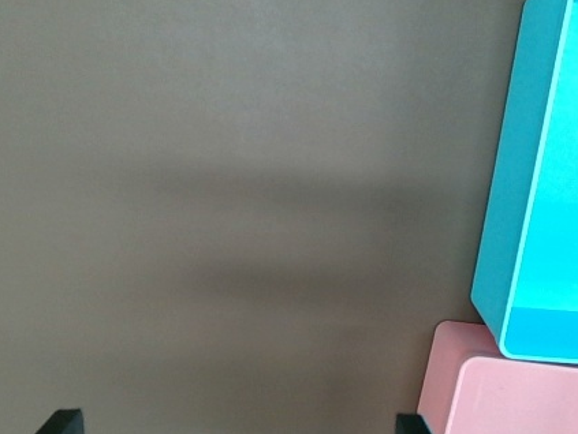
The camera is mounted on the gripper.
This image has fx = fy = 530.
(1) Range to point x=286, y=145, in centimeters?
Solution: 50.8 cm from the camera.
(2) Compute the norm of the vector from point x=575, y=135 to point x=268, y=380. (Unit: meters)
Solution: Approximately 0.392 m.
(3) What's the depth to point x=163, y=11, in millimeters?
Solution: Looks like 479 mm.
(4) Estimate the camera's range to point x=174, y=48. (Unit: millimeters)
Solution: About 486 mm from the camera.
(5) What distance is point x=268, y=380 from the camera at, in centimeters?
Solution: I'd estimate 55.9 cm.
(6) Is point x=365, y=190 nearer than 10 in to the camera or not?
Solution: No
